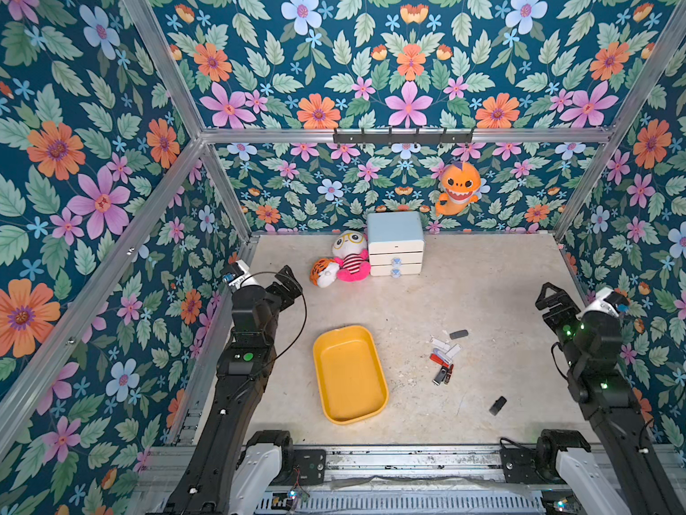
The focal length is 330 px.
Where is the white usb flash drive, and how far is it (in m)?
(436, 343), 0.947 m
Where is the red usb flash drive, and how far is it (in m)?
(436, 358), 0.919 m
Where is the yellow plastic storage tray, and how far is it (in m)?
(352, 386), 0.880 m
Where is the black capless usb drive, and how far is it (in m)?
(495, 408), 0.832 m
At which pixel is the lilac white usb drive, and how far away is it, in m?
(456, 348), 0.943 m
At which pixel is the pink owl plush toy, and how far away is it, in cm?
(351, 249), 108.5 cm
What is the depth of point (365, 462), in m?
0.765
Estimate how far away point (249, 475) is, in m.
0.549
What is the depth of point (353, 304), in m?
1.036
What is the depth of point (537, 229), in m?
1.260
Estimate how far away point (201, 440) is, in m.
0.450
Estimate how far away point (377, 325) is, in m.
0.994
